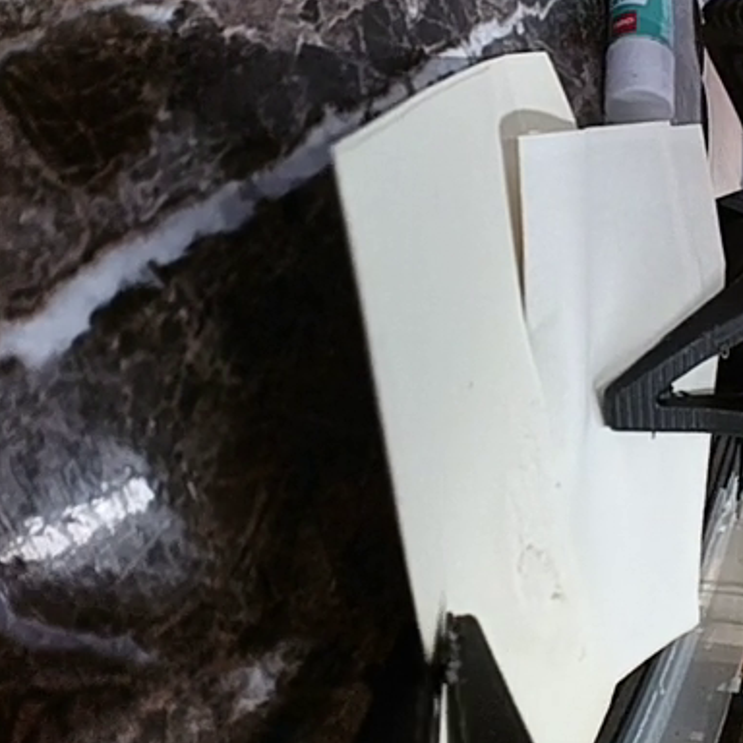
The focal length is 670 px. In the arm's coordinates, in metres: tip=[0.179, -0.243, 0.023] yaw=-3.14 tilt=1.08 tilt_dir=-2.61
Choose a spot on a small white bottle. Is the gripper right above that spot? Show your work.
Small white bottle: pixel (639, 51)
Spot straight below the gripper: (364, 621)
Error right in the picture ≈ 0.121 m
Error up in the picture ≈ 0.135 m
Picture right, in the arm's axes = (cos(yaw), sin(yaw)) = (cos(-3.14), sin(-3.14)) = (-1.000, -0.002)
Picture up, in the arm's axes = (-sin(yaw), cos(yaw)) = (0.002, -1.000)
Move = error right · picture right + error up · picture up = 0.121 · (-1.000, -0.002) + 0.135 · (0.002, -1.000) = (-0.121, -0.135) m
Target = tip + move = (0.179, -0.243) + (-0.121, -0.135) = (0.058, -0.378) m
Distance to move = √((-0.121)² + (-0.135)²) = 0.181 m
Lined up (within 0.02 m)? 0.181 ≥ 0.02, so no
